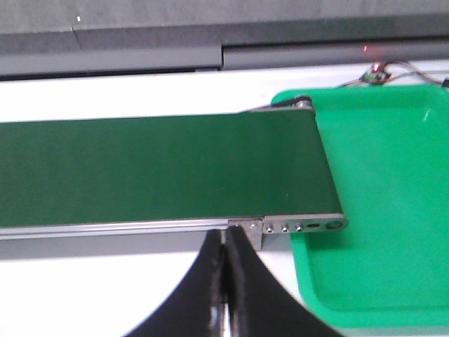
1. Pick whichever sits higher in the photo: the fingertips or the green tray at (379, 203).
The green tray at (379, 203) is higher in the photo.
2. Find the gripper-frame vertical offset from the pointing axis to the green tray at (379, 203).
Go 12.0 centimeters down.
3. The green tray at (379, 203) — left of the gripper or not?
No
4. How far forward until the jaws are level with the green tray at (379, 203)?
The green tray at (379, 203) is 26.8 centimeters ahead.
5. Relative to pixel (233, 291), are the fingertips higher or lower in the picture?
The fingertips are higher in the picture.
